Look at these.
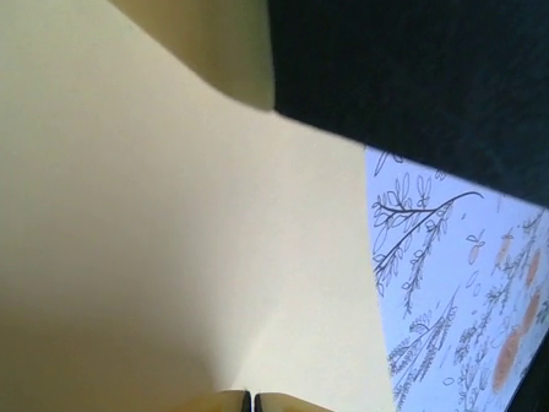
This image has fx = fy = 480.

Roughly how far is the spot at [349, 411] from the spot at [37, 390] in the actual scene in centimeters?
10.4 cm.

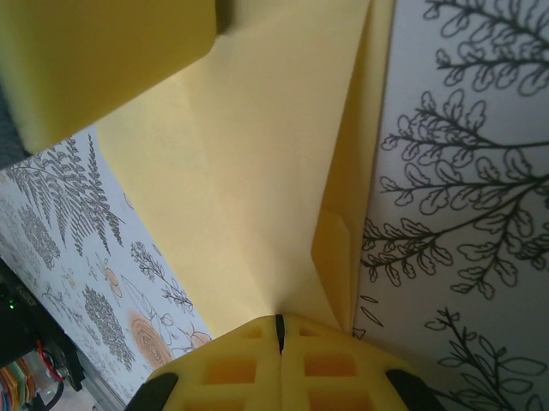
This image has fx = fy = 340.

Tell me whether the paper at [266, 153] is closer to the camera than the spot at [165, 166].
Yes.

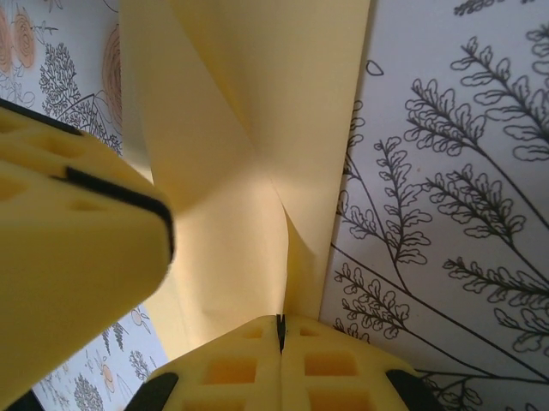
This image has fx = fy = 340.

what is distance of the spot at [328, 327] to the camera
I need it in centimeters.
8.6 cm.

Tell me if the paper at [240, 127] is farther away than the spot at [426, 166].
Yes.

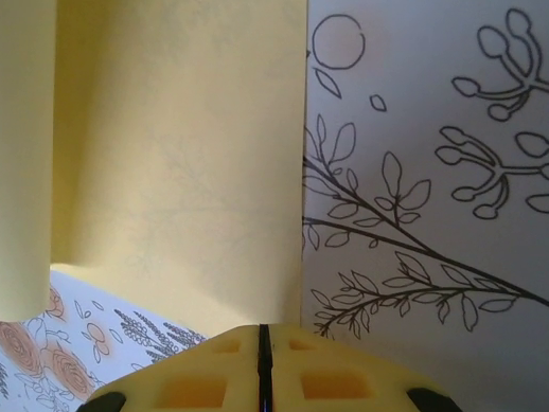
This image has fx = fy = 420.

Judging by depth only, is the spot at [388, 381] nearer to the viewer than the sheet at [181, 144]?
Yes.

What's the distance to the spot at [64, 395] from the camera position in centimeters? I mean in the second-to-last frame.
26.2 cm.

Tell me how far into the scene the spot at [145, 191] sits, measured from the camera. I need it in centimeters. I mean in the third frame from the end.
11.5 cm.

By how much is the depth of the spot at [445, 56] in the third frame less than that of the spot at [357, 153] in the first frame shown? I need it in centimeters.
6.0 cm.

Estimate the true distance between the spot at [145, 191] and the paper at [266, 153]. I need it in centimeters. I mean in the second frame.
6.0 cm.

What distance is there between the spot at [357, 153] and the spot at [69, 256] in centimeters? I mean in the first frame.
7.5 cm.

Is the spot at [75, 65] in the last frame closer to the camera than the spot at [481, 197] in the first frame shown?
Yes.

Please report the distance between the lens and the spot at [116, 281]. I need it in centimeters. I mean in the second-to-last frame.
5.7 cm.

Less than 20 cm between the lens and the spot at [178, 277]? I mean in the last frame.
Yes.

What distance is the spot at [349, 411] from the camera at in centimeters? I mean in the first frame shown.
14.5 cm.

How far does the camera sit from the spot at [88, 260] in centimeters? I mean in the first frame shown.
7.0 cm.

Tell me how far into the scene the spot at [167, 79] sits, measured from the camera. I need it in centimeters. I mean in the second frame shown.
8.7 cm.

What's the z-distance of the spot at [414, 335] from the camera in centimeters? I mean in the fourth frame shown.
8.2 cm.

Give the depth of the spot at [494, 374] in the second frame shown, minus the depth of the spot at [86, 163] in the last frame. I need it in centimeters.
-5.1 cm.

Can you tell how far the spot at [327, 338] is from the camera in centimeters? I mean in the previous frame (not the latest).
7.5 cm.

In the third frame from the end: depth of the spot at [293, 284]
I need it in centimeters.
8.3 cm.

